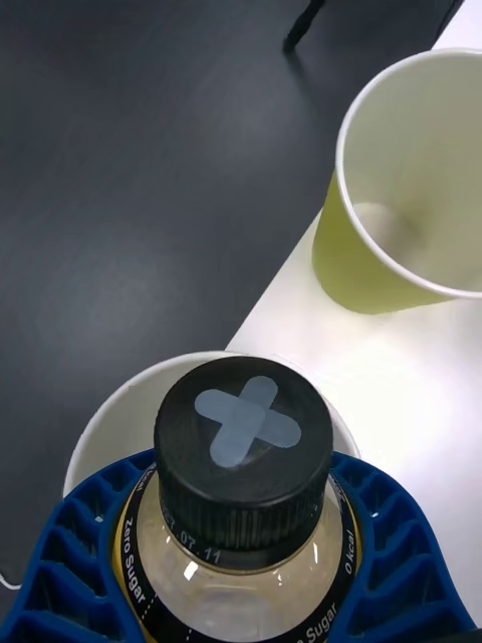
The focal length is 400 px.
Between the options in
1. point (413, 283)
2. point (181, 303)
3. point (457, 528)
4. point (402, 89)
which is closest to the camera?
point (413, 283)

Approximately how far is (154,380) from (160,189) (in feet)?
3.905

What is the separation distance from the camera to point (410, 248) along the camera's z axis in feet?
1.697

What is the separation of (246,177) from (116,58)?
667 millimetres

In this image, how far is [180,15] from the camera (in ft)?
4.744

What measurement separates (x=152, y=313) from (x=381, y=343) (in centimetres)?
89.6

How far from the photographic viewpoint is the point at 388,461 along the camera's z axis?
0.492 m

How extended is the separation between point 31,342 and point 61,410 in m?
0.245

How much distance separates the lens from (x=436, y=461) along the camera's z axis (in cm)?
49.3

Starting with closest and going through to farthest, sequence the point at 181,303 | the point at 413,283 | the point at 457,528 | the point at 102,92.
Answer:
the point at 413,283, the point at 457,528, the point at 181,303, the point at 102,92

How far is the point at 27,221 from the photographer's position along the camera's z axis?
133.9cm

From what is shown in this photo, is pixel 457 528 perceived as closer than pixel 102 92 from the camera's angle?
Yes

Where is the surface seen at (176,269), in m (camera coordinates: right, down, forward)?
(-0.208, -0.177, 1.300)

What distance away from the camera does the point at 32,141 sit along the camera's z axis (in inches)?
54.33

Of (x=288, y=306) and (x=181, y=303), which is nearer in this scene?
(x=288, y=306)

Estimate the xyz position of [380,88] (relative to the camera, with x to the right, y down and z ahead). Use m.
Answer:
(0.114, -0.191, 0.318)

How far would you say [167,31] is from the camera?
1.437 m

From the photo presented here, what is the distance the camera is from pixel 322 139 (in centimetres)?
135.1

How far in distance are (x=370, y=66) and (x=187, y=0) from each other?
2.377 ft

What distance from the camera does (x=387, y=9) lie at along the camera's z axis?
55.21 inches

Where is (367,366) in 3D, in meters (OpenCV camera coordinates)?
(0.165, 0.055, 0.510)

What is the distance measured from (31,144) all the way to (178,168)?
1.743ft

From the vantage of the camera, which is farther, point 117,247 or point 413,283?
point 117,247
